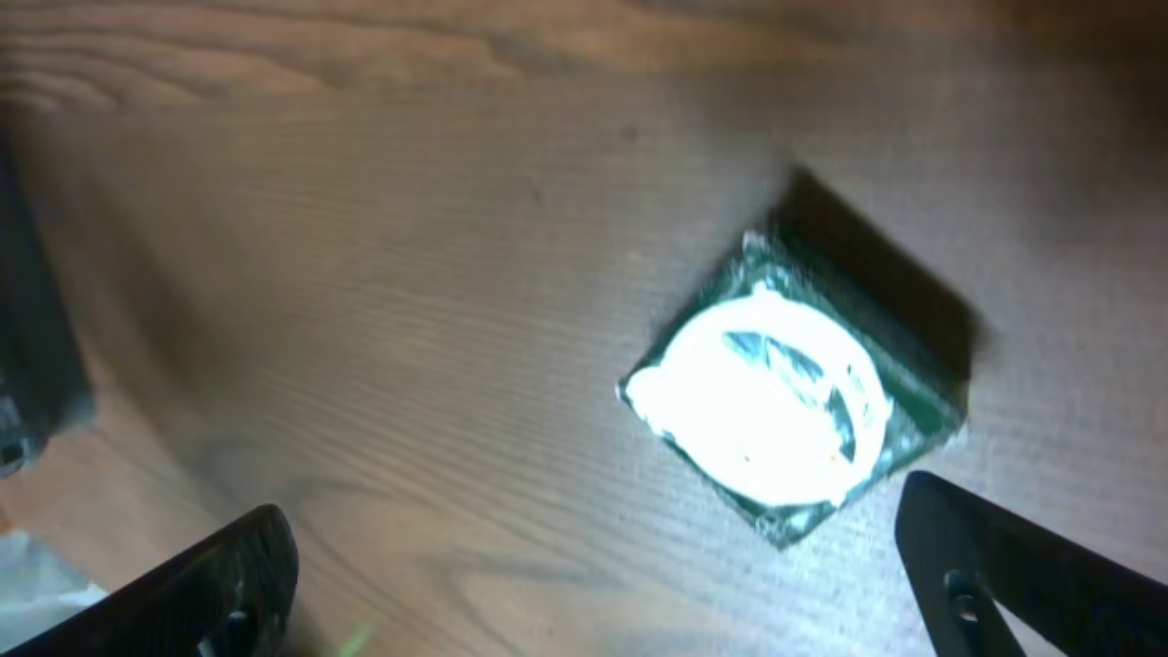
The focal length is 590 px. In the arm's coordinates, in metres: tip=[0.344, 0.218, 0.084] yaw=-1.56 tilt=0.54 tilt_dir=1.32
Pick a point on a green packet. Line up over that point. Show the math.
Green packet: at (789, 389)
Going straight down, the gripper lands at: (710, 400)
Offset right in the picture: about 0.018 m
Offset up in the picture: about 0.008 m
Picture right, in the arm's axes = (cos(yaw), sin(yaw)) = (cos(-1.56), sin(-1.56)) = (0.011, -1.000)
Picture up, in the arm's axes = (-sin(yaw), cos(yaw)) = (1.000, 0.011)
Move = offset right * picture right + offset up * picture up = 0.018 * (0.011, -1.000) + 0.008 * (1.000, 0.011) = (0.008, -0.018) m
Goal = tip + move = (0.344, 0.218) + (0.008, -0.018) = (0.352, 0.200) m
Distance to move = sqrt(0.008^2 + (-0.018)^2) = 0.01970 m
Lined up before moving (within 0.02 m)? 0.01970 < 0.02, so yes
